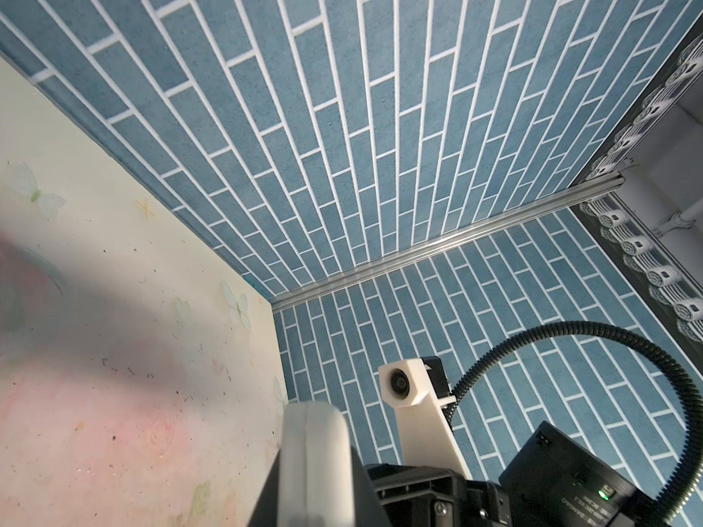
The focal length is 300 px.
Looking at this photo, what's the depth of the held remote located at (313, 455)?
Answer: roughly 63 millimetres
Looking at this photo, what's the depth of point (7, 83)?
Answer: roughly 238 millimetres
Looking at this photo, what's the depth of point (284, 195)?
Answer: roughly 532 millimetres
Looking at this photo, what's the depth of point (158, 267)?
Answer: roughly 359 millimetres
